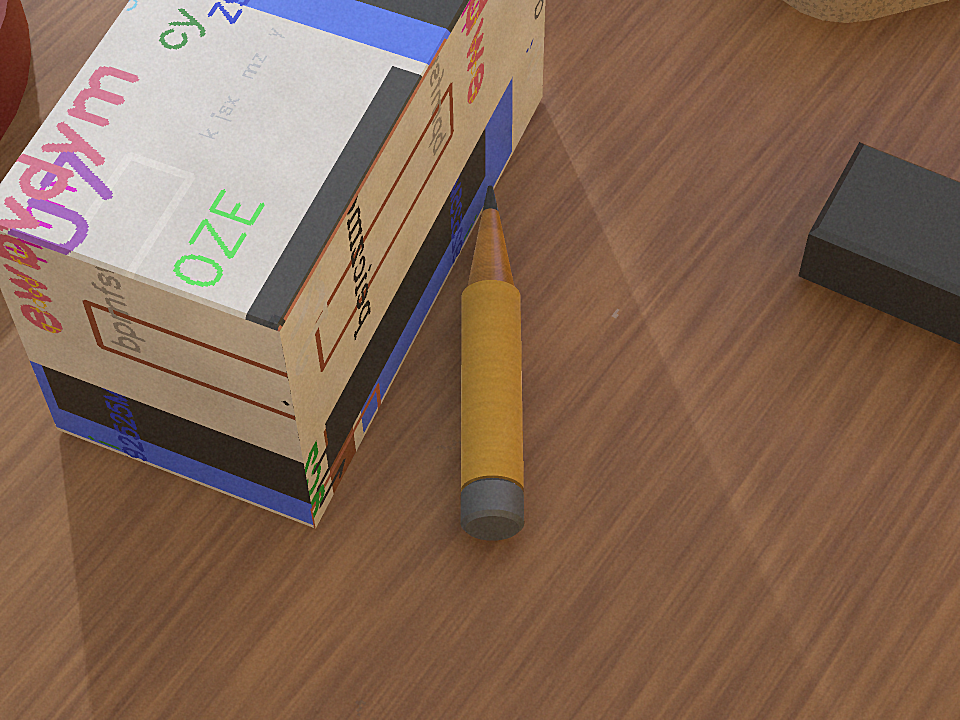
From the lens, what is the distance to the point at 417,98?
1.153 feet

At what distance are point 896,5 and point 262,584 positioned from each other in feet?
0.709

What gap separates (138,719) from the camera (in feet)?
1.192

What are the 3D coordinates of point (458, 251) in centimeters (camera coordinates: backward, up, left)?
(-42.0, 2.5, 0.5)

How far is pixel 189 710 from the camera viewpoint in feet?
1.195

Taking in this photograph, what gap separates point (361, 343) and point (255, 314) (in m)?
0.052

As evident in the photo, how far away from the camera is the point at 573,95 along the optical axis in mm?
448

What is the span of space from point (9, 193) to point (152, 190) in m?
0.026

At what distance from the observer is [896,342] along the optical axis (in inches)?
16.11

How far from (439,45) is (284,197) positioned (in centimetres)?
4.6

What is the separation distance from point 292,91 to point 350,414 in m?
0.070

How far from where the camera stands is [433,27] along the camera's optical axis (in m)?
0.357

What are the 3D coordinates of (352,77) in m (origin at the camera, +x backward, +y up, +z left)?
(-0.351, 0.054, 0.024)

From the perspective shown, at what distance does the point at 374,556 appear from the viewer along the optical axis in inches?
15.04

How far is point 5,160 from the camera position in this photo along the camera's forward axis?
439 mm

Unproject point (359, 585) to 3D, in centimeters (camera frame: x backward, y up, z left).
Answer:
(-37.9, -4.6, 2.5)

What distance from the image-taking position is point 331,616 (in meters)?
0.375

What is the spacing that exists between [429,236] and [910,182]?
0.356 feet

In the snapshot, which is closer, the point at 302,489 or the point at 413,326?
the point at 302,489

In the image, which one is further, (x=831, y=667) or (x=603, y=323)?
(x=603, y=323)
